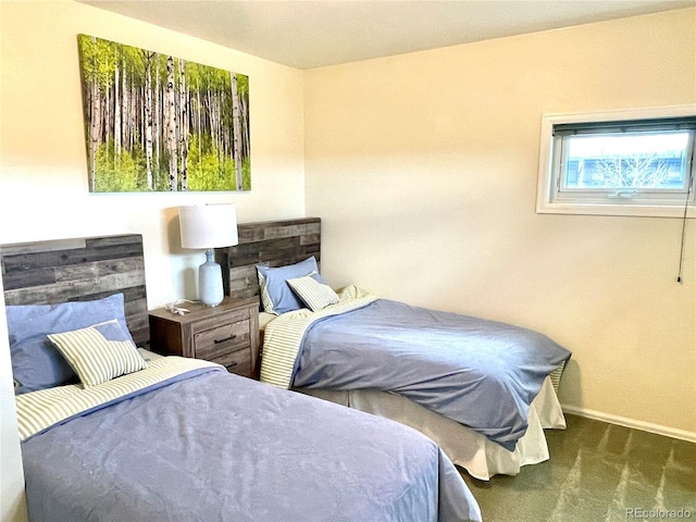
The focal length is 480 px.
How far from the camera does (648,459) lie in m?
2.58

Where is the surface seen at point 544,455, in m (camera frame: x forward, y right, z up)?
(2.56, 1.04, -1.02)

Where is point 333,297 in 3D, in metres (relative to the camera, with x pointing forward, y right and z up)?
(3.49, -0.11, -0.26)

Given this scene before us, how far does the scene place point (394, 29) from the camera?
291 cm

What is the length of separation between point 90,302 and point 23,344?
1.17 ft

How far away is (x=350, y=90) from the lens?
146 inches

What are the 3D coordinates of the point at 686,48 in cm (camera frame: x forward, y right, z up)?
(257, 179, 113)

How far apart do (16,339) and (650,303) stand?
10.7 ft

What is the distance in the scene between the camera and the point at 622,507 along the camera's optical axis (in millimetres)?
2199

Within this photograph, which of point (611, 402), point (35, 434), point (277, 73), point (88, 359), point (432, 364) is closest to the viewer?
point (35, 434)

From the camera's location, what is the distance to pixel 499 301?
3293 millimetres

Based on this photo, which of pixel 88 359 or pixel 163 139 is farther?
pixel 163 139

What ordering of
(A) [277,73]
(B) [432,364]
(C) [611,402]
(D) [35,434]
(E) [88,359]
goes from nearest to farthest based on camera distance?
(D) [35,434] → (E) [88,359] → (B) [432,364] → (C) [611,402] → (A) [277,73]

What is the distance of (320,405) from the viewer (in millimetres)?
1988

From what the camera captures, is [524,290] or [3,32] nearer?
[3,32]

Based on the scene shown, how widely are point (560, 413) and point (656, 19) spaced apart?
228 cm

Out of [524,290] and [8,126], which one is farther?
[524,290]

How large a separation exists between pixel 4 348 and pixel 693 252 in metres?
3.19

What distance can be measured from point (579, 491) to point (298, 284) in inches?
79.9

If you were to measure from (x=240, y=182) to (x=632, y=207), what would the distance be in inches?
98.1

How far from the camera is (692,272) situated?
268 cm

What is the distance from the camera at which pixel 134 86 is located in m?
2.70

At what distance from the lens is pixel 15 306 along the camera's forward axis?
2.18 m
